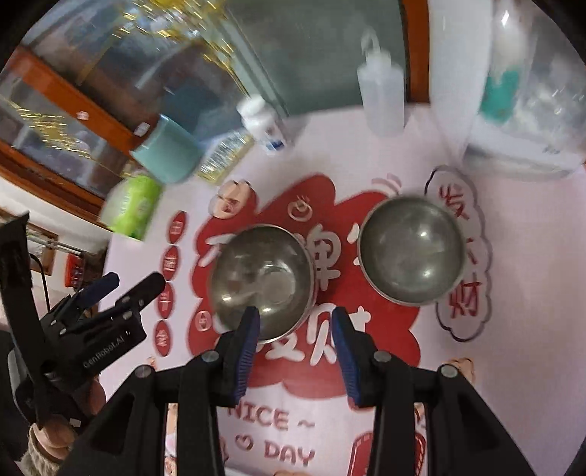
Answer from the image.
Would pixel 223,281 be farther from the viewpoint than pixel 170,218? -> No
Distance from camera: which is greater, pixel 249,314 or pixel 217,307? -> Pixel 217,307
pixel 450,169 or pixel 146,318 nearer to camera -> Pixel 450,169
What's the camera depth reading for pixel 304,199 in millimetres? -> Approx. 318mm
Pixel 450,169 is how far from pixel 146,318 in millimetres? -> Approx. 564mm
